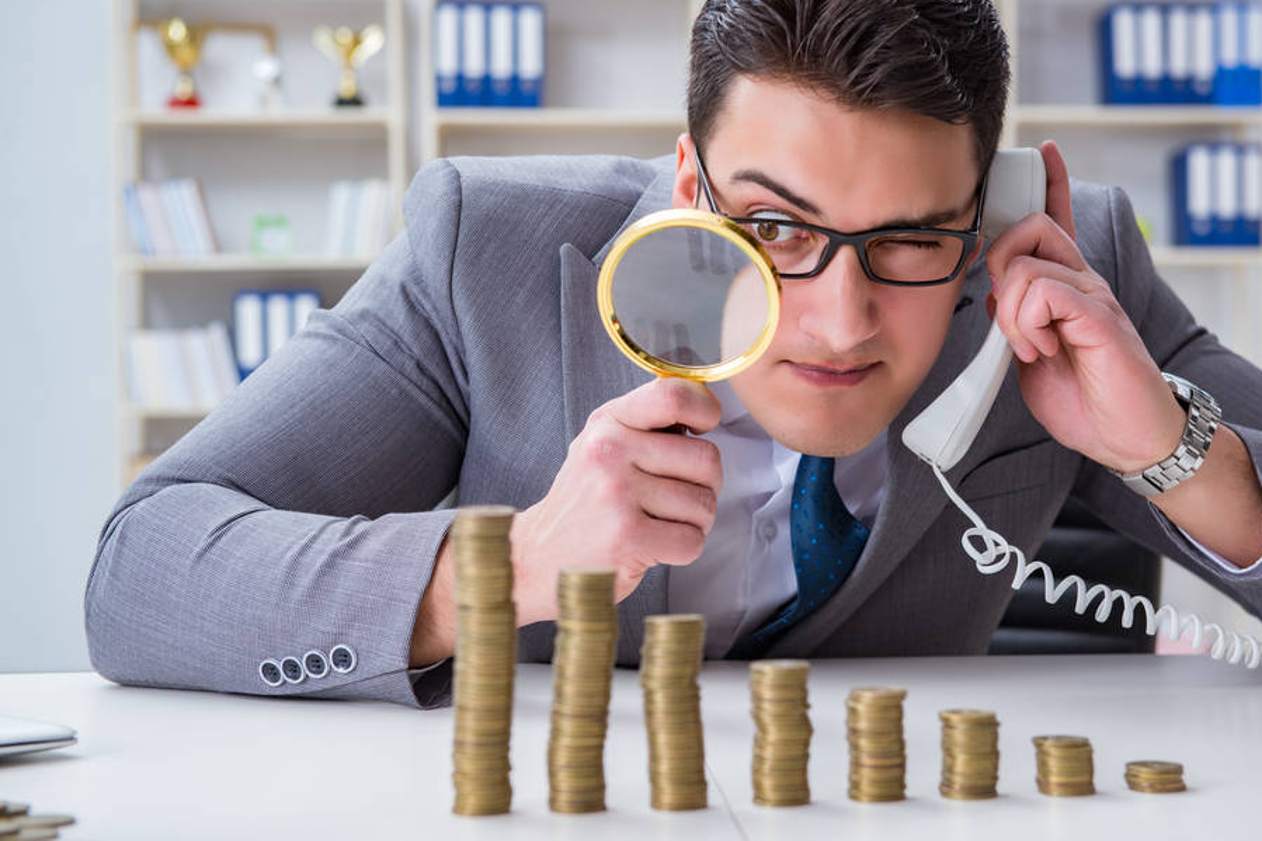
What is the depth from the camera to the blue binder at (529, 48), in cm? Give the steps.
Edges: (531, 1), (530, 107)
Actual size across the view ≈ 32.3 cm
Size in the image = sqrt((531 - 530)^2 + (107 - 1)^2) = 106 px
Focal length ≈ 2470 px
Distance = focal length * actual size / size in the image = 2470 * 32.3 / 106 = 752.7 cm
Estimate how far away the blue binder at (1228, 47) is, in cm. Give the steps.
Edges: (1229, 1), (1226, 105)
Actual size across the view ≈ 32.3 cm
Size in the image = sqrt((1229 - 1226)^2 + (105 - 1)^2) = 104 px
Distance = focal length * actual size / size in the image = 2470 * 32.3 / 104 = 767.1 cm
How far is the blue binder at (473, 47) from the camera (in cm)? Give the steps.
Edges: (474, 1), (473, 106)
Actual size across the view ≈ 31.8 cm
Size in the image = sqrt((474 - 473)^2 + (106 - 1)^2) = 105 px
Distance = focal length * actual size / size in the image = 2470 * 31.8 / 105 = 748.1 cm
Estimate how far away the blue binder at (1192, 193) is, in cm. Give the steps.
Edges: (1192, 144), (1192, 244)
Actual size across the view ≈ 31.3 cm
Size in the image = 244 - 144 = 100 px
Distance = focal length * actual size / size in the image = 2470 * 31.3 / 100 = 773.1 cm
